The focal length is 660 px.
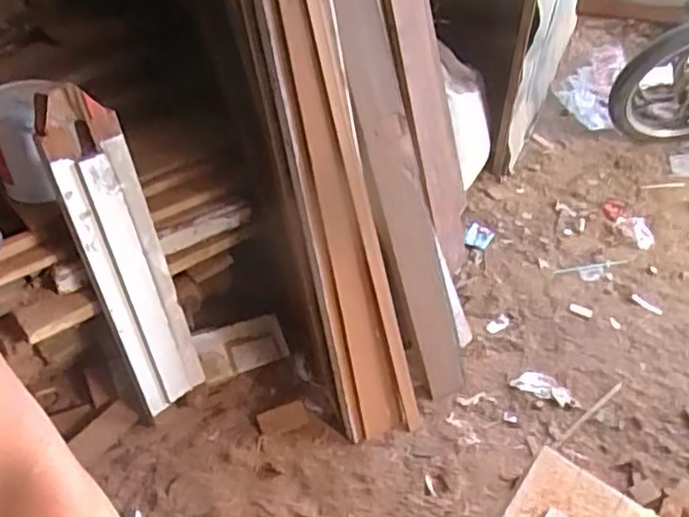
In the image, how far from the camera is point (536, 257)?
6.725 ft

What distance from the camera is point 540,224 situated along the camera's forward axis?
2198mm

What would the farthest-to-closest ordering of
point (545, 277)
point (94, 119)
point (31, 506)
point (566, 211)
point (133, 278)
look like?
point (566, 211)
point (545, 277)
point (133, 278)
point (94, 119)
point (31, 506)

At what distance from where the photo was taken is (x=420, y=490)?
1.49 meters

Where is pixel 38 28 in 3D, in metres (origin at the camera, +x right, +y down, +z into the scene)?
(-0.743, -0.558, 1.551)

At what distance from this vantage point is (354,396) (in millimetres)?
1592

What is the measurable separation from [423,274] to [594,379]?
1.689ft

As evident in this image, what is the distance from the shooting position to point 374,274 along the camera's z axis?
1.58 metres

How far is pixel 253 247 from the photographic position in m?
1.65

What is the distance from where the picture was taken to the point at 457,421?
163.0cm

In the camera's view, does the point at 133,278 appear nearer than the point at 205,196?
Yes

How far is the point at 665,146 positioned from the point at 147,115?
71.89 inches

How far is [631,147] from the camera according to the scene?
2.50 meters

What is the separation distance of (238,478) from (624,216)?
148.9cm

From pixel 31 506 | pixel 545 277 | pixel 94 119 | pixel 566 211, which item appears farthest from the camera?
pixel 566 211

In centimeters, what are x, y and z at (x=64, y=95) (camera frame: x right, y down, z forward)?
(-49.0, -28.5, 112.4)

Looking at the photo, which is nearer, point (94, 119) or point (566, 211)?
point (94, 119)

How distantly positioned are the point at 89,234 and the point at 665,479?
1.34 meters

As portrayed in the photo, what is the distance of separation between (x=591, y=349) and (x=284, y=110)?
3.490 ft

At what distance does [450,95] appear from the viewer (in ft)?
7.33

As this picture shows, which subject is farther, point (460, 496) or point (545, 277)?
point (545, 277)

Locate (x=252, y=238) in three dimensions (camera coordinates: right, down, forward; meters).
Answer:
(-0.232, -0.051, 1.638)

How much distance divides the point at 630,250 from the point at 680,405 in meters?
0.58
